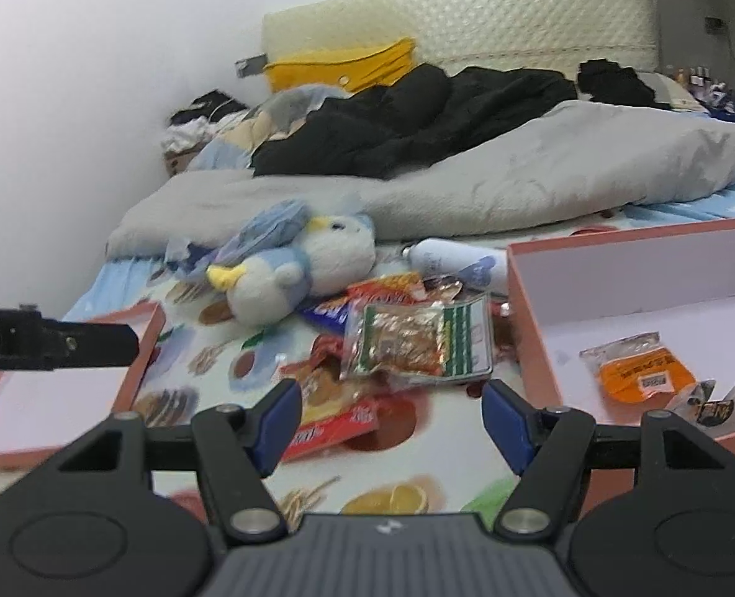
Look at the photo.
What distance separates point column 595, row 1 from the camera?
approximately 1542 millimetres
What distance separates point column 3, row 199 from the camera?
approximately 1030 millimetres
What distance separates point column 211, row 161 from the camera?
approximately 1363 millimetres
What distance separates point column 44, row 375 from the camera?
approximately 636 millimetres
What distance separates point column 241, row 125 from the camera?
approximately 1516 millimetres
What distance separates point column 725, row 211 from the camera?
approximately 646 millimetres
